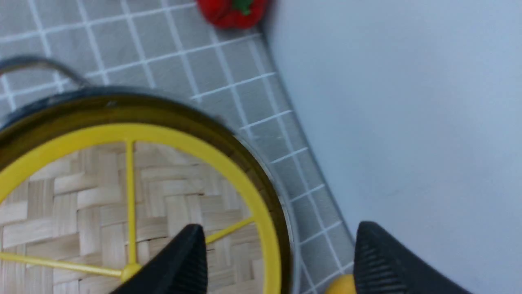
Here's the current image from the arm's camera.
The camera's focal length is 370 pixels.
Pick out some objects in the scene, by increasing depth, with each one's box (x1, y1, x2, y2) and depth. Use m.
1. yellow object: [0, 123, 281, 294], 0.259 m
2. woven bamboo steamer: [0, 142, 263, 294], 0.263 m
3. metal pot: [0, 56, 301, 294], 0.267 m

